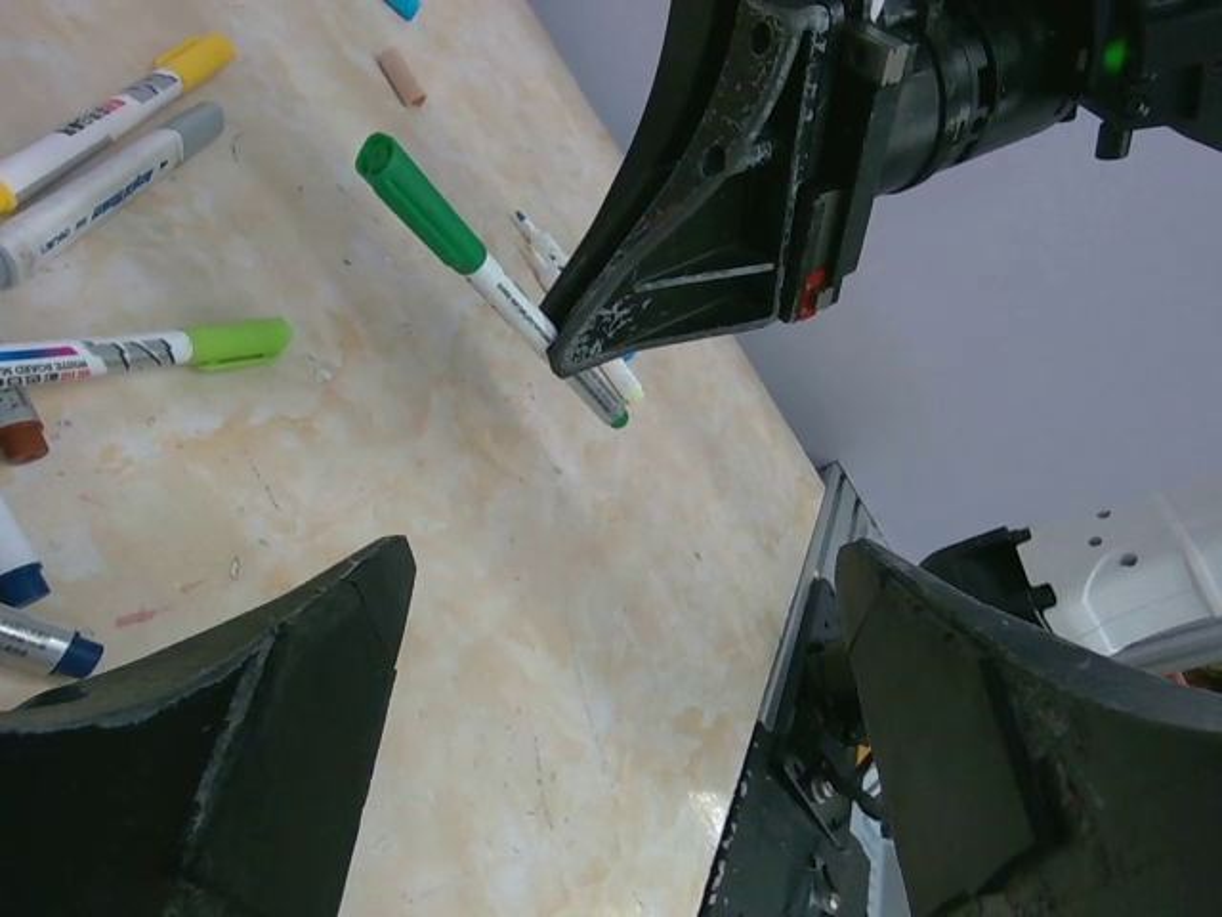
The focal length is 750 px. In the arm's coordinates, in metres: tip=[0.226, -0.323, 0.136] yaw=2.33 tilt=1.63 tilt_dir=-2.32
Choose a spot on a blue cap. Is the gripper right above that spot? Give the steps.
Blue cap: at (23, 583)
Spot straight below the gripper: (302, 738)
Gap right in the image: about -0.079 m
Gap up in the image: about 0.004 m
Image right, in the arm's axes = (cos(yaw), sin(yaw)) = (cos(2.33), sin(2.33)) = (-0.688, 0.725)
Image up, in the arm's axes = (-sin(yaw), cos(yaw)) = (-0.725, -0.688)
Move = gap right * image right + gap up * image up = -0.079 * (-0.688, 0.725) + 0.004 * (-0.725, -0.688) = (0.051, -0.060) m
Target = tip + move = (0.226, -0.323) + (0.051, -0.060) = (0.277, -0.383) m
Distance to move = sqrt(0.051^2 + (-0.060)^2) = 0.079 m
Lined up (within 0.02 m)? 0.079 >= 0.02, so no
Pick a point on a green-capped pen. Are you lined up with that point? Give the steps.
Green-capped pen: at (405, 190)
Spot straight below the gripper: (302, 738)
Gap right in the image: about -0.064 m (measured parallel to the ground, though from here the point appears right of the landing spot)
Gap up in the image: about 0.080 m
Image right, in the arm's axes = (cos(yaw), sin(yaw)) = (cos(2.33), sin(2.33)) = (-0.688, 0.725)
Image up, in the arm's axes = (-sin(yaw), cos(yaw)) = (-0.725, -0.688)
Move = gap right * image right + gap up * image up = -0.064 * (-0.688, 0.725) + 0.080 * (-0.725, -0.688) = (-0.014, -0.101) m
Target = tip + move = (0.226, -0.323) + (-0.014, -0.101) = (0.212, -0.424) m
Distance to move = sqrt((-0.014)^2 + (-0.101)^2) = 0.102 m
Lined up (within 0.02 m)? 0.102 >= 0.02, so no
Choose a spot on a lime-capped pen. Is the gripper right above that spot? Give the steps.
Lime-capped pen: at (235, 344)
Spot straight below the gripper: (302, 738)
Gap right in the image: about -0.068 m
Gap up in the image: about 0.099 m
Image right, in the arm's axes = (cos(yaw), sin(yaw)) = (cos(2.33), sin(2.33)) = (-0.688, 0.725)
Image up, in the arm's axes = (-sin(yaw), cos(yaw)) = (-0.725, -0.688)
Move = gap right * image right + gap up * image up = -0.068 * (-0.688, 0.725) + 0.099 * (-0.725, -0.688) = (-0.025, -0.117) m
Target = tip + move = (0.226, -0.323) + (-0.025, -0.117) = (0.201, -0.440) m
Distance to move = sqrt((-0.025)^2 + (-0.117)^2) = 0.120 m
Lined up (within 0.02 m)? 0.120 >= 0.02, so no
